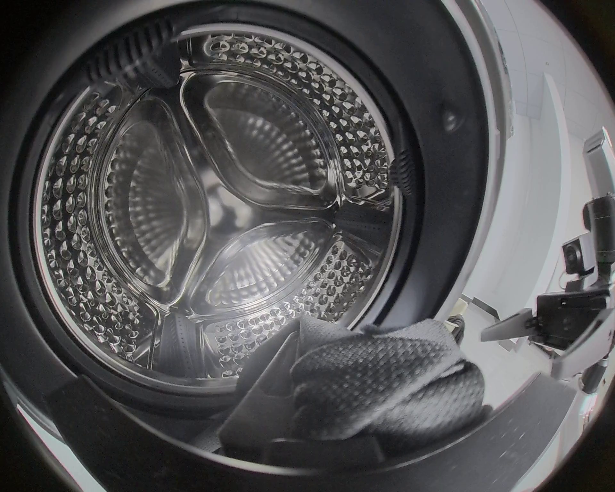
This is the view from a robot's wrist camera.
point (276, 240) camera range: 35.2cm
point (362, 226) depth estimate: 29.1cm
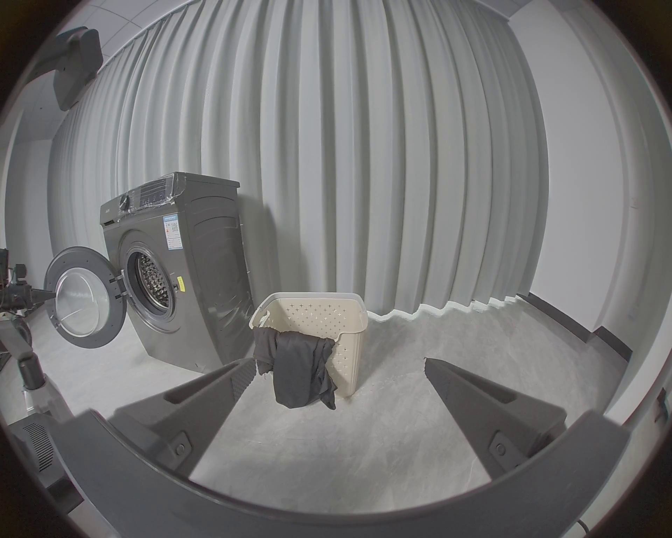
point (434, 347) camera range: 86.8cm
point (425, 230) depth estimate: 98.1cm
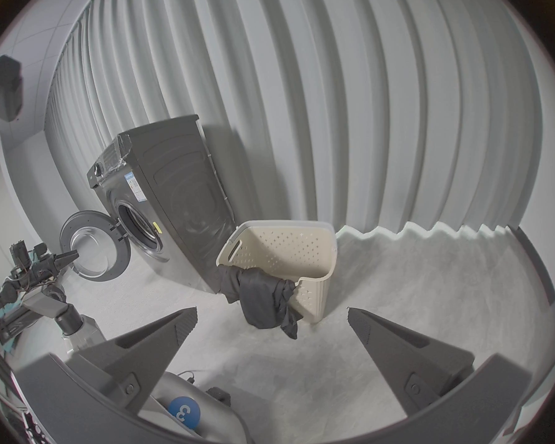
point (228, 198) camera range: 99.6cm
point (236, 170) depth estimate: 94.9cm
